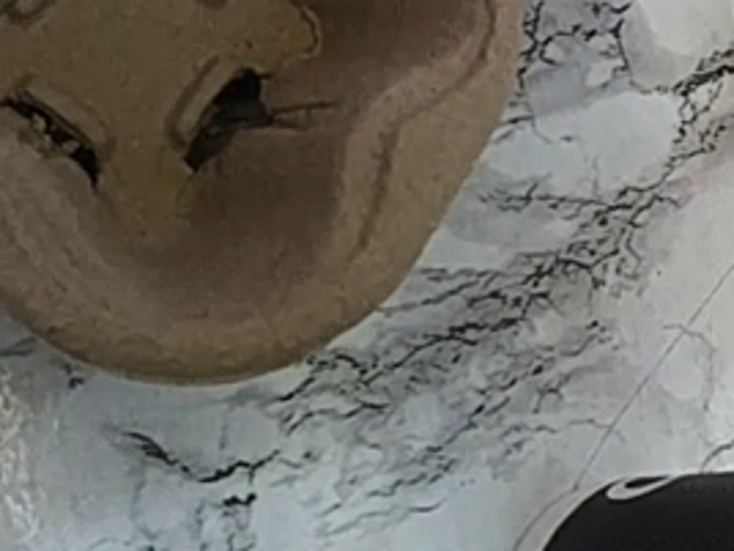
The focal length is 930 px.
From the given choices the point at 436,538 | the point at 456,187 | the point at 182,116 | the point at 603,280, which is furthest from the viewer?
the point at 603,280

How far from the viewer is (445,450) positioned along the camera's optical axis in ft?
0.678

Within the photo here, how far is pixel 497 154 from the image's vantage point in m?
0.223

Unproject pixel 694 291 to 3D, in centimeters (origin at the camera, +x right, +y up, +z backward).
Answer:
(9.2, -0.6, -25.1)

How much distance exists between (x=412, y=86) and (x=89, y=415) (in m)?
0.088

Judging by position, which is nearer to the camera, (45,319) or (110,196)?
(45,319)

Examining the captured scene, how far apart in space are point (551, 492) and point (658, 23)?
0.455 feet

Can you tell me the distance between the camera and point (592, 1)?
24.6 cm

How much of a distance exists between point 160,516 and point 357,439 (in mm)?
46

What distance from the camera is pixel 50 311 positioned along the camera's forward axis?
11.1 cm

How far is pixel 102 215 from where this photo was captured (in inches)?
5.74

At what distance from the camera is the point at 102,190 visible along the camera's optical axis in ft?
0.506

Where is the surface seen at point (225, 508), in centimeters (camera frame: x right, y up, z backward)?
(-2.8, -4.7, -18.2)

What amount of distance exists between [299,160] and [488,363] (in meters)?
0.092

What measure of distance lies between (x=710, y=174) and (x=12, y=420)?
7.95 inches

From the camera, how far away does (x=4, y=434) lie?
16.3 cm

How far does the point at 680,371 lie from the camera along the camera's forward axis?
0.802 ft

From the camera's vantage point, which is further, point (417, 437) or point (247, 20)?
point (417, 437)

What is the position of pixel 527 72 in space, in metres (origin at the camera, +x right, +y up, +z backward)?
(0.041, 0.051, -0.231)

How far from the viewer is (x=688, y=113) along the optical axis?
259 millimetres

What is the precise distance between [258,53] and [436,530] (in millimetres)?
111

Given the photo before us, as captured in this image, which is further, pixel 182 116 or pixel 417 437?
pixel 417 437

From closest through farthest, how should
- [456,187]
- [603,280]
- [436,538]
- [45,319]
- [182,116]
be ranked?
1. [45,319]
2. [456,187]
3. [182,116]
4. [436,538]
5. [603,280]
